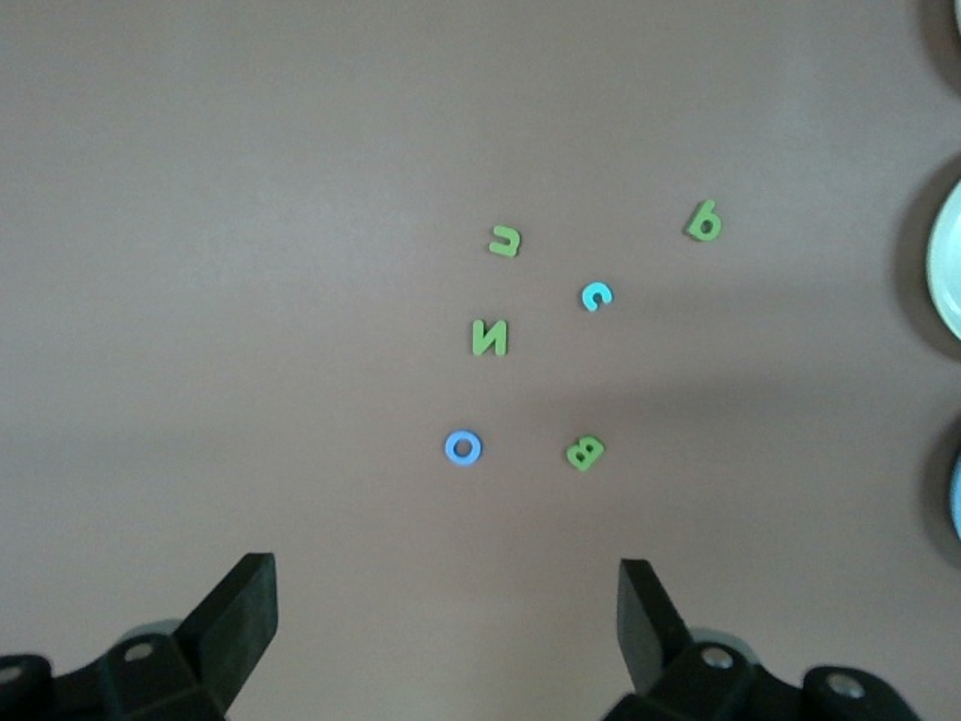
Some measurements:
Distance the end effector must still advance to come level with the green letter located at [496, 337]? 370 millimeters
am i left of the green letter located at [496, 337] yes
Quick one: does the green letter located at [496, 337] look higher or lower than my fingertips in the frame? higher
